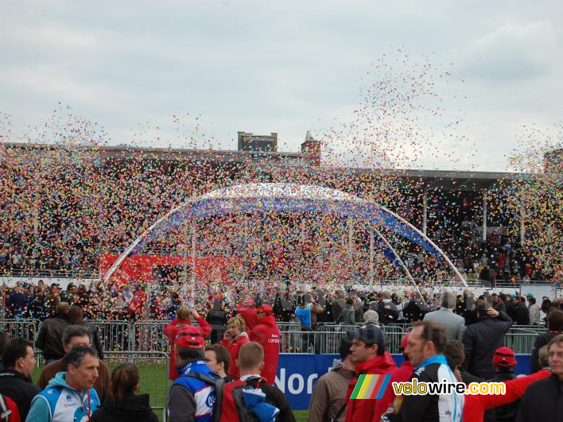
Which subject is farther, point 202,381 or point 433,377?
point 202,381

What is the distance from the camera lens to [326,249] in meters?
24.2

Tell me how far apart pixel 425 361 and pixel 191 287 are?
16.3 metres

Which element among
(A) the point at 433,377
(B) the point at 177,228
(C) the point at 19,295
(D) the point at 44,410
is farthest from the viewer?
(B) the point at 177,228

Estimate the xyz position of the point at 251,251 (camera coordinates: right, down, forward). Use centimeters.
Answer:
(-89, 121, 2254)

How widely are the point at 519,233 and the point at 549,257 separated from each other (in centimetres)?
487

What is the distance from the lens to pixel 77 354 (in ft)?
16.5

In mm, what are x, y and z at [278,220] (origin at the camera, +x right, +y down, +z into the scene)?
(-86, 298, 23458)

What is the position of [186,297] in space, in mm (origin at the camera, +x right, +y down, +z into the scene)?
(-2462, 2246, 19532)

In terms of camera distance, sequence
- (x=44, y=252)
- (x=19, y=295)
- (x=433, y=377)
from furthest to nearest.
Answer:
(x=44, y=252)
(x=19, y=295)
(x=433, y=377)

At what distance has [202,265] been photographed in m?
21.5

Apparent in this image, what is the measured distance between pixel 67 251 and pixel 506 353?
21.7 meters

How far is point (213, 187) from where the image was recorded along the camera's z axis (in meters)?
24.8

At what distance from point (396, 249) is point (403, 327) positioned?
511 inches

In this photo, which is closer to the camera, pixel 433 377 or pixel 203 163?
pixel 433 377

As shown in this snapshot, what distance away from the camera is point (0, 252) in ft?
84.5

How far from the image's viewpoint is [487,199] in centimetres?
3455

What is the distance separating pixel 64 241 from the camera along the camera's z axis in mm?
22856

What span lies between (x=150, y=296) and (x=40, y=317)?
2.41 metres

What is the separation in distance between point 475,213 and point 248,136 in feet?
51.2

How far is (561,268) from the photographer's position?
2921cm

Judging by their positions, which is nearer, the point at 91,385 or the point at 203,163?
the point at 91,385

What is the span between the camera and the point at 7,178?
23.3 metres
